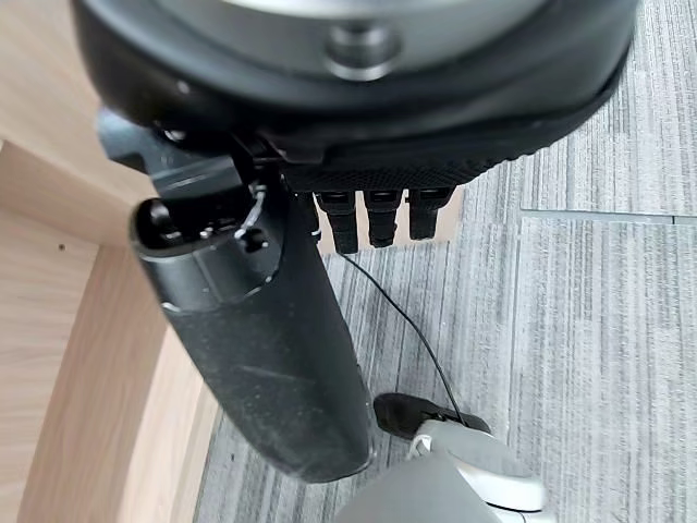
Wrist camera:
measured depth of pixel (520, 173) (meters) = 0.636
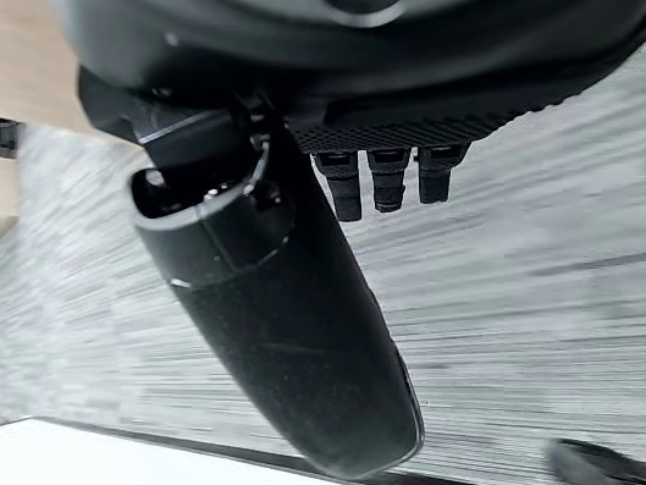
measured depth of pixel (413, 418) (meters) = 0.087
